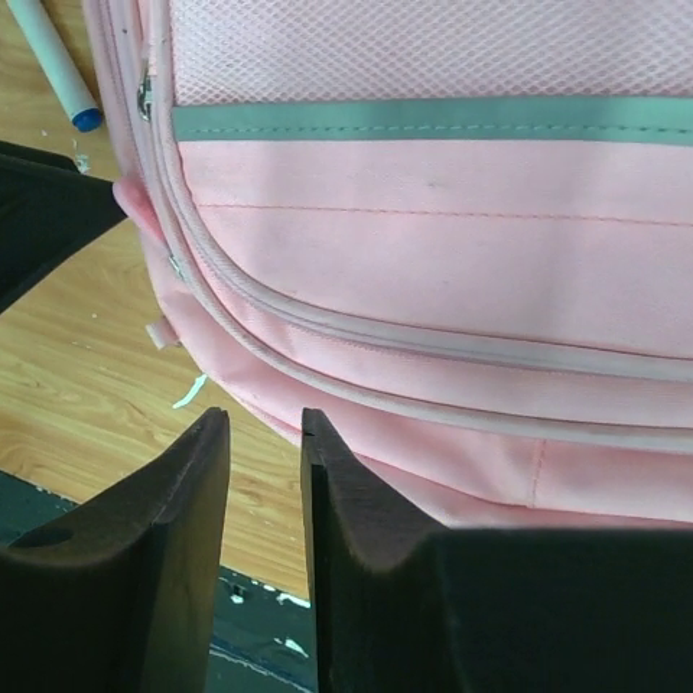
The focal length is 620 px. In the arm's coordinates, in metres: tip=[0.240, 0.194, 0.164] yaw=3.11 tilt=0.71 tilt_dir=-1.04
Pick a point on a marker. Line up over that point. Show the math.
Marker: pixel (75, 104)
Where the gripper would land: (330, 371)
Error right in the image ≈ -0.169 m
Error up in the image ≈ 0.089 m
Image right, in the arm's axes = (cos(yaw), sin(yaw)) = (cos(3.11), sin(3.11)) = (-1.000, 0.032)
Image up, in the arm's axes = (-sin(yaw), cos(yaw)) = (-0.032, -1.000)
Move = error right · image right + error up · image up = -0.169 · (-1.000, 0.032) + 0.089 · (-0.032, -1.000) = (0.166, -0.094) m
Target = tip + move = (0.240, 0.194) + (0.166, -0.094) = (0.406, 0.100) m
Length of the move = √(0.166² + (-0.094)²) = 0.191 m
Lined up before the move (within 0.02 m)? 0.191 ≥ 0.02, so no
